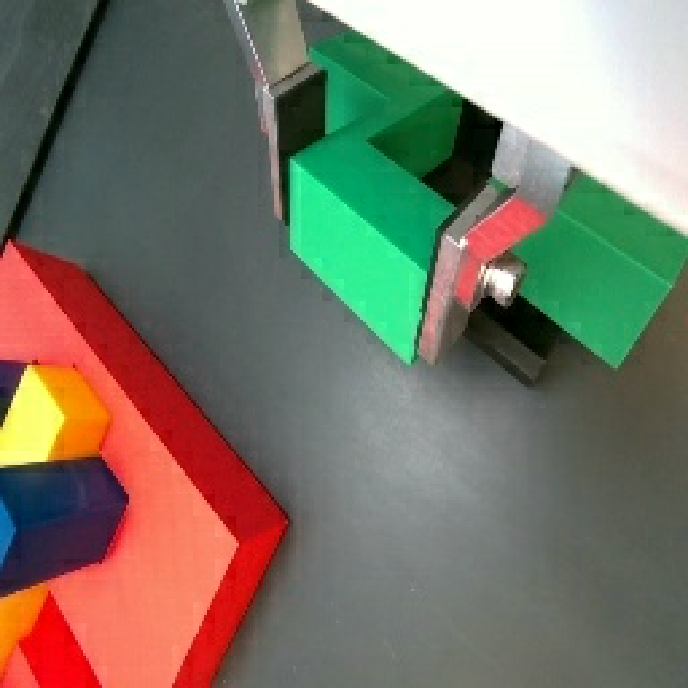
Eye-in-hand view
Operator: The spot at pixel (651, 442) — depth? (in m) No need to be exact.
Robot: Close to 0.18 metres.
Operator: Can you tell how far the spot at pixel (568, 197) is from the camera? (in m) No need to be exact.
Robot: Around 0.16 metres.
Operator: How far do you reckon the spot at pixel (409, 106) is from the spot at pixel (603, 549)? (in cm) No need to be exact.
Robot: I get 17 centimetres.
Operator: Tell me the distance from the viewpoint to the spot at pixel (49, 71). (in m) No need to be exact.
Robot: Estimated at 0.34 metres.
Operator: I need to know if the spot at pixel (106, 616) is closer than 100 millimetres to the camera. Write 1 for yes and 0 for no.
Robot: 0
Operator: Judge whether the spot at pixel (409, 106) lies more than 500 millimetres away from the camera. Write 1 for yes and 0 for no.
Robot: 0
